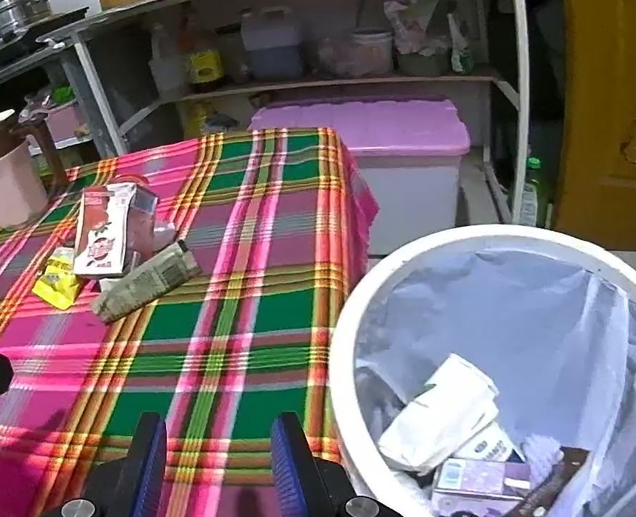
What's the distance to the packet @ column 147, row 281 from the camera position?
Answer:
Depth: 29.0 cm.
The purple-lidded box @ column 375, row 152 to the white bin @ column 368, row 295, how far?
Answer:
Approximately 70.0 cm.
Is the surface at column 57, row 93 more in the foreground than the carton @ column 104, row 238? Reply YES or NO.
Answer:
NO
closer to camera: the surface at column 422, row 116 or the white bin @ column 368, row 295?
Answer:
The white bin @ column 368, row 295, I think.
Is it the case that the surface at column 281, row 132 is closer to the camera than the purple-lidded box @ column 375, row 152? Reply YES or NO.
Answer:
YES
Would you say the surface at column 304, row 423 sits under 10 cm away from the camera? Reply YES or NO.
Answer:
NO
